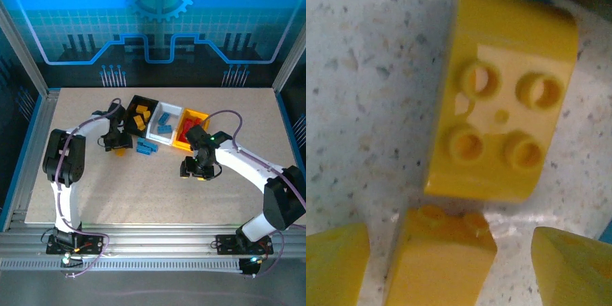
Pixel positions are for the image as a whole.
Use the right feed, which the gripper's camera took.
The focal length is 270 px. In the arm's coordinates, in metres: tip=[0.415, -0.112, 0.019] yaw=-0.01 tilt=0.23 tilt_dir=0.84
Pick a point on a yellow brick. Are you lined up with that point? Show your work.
Yellow brick: at (442, 262)
Where the gripper would land: (449, 239)
Error right in the image ≈ -0.003 m
Error up in the image ≈ -0.002 m
Image right, in the arm's axes = (cos(yaw), sin(yaw)) = (cos(-0.01), sin(-0.01)) = (1.000, -0.010)
Image up, in the arm's axes = (-sin(yaw), cos(yaw)) = (0.010, 1.000)
Move = error right * image right + error up * image up = -0.003 * (1.000, -0.010) + (-0.002) * (0.010, 1.000) = (-0.003, -0.002) m
Goal = tip + move = (0.415, -0.112) + (-0.003, -0.002) = (0.412, -0.114) m
Length of the move = sqrt((-0.003)^2 + (-0.002)^2) = 0.004 m
Lined up (within 0.02 m)? 0.004 < 0.02, so yes
